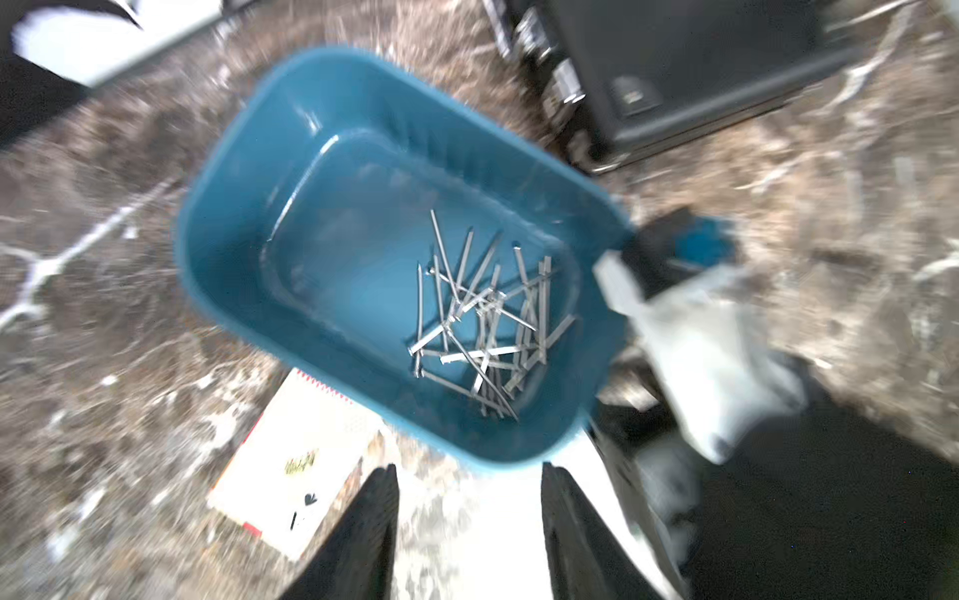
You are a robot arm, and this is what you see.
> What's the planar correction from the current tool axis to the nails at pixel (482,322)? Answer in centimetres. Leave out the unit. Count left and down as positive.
[-0.8, +4.1]
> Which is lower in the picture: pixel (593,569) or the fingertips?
pixel (593,569)
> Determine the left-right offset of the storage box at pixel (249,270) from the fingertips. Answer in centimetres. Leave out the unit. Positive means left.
+14.8
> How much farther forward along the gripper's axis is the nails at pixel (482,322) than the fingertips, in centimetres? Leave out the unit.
14.7
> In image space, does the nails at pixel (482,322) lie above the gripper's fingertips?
yes
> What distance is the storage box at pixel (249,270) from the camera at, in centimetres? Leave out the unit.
22.5
